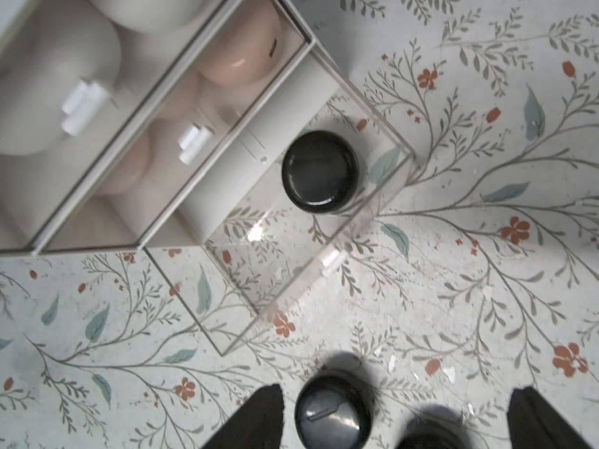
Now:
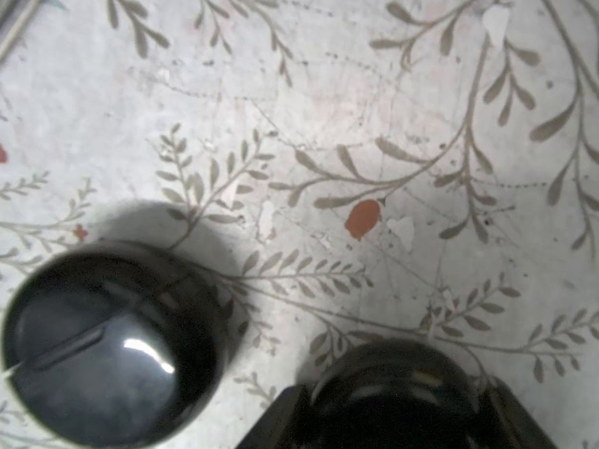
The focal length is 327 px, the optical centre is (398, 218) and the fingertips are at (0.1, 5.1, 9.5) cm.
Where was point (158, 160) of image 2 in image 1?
[351, 335]
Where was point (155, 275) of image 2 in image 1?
[353, 386]
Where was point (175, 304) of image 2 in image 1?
[360, 398]
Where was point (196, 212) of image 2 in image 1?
[363, 358]
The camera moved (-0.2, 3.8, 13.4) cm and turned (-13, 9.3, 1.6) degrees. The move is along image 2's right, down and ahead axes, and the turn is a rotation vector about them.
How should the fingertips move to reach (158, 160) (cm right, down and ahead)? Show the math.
Match in image 1: (351, 335)
Lens distortion: small
Corrected for the turn = (351, 335) rotated by (13, -9.3, -1.6) degrees = (301, 261)
Parallax in x = 301 - 158 = 143 px
Pixels from centre = 301 - 398 = -97 px
Depth = (focal length · move right - pixels from centre · move ahead) / parallax = (327 · (-0.2) - (-97) · 13.4) / 143 = (-65.4 - (-1299.8)) / 143 = 1234.4 / 143 = 8.6 cm
Right of the camera = (x - centre x) · depth / focal length = (158 - 398) · 8.6 / 327 = -6.3 cm
Down from the camera = (y - centre y) · depth / focal length = (160 - 218) · 8.6 / 327 = -1.5 cm
From the fingertips = (right, down, depth) - fingertips = (-6.3, -1.5, 8.6) - (0.1, 5.1, 9.5) = (-6.4, -6.6, -0.9) cm
Would the fingertips close on that exact spot? no
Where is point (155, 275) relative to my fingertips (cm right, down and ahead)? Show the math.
Match in image 1: (353, 386)
Lens distortion: small
Corrected for the turn = (353, 386) rotated by (13, -9.3, -1.6) degrees = (307, 306)
Parallax in x = 307 - 155 = 152 px
Pixels from centre = 307 - 398 = -91 px
Depth = (focal length · move right - pixels from centre · move ahead) / parallax = (327 · (-0.2) - (-91) · 13.4) / 152 = (-65.4 - (-1219.4)) / 152 = 1154 / 152 = 7.6 cm
Right of the camera = (x - centre x) · depth / focal length = (155 - 398) · 7.6 / 327 = -5.6 cm
Down from the camera = (y - centre y) · depth / focal length = (275 - 218) · 7.6 / 327 = 1.3 cm
From the fingertips = (right, down, depth) - fingertips = (-5.6, 1.3, 7.6) - (0.1, 5.1, 9.5) = (-5.7, -3.8, -1.9) cm
Would the fingertips close on that exact spot? no
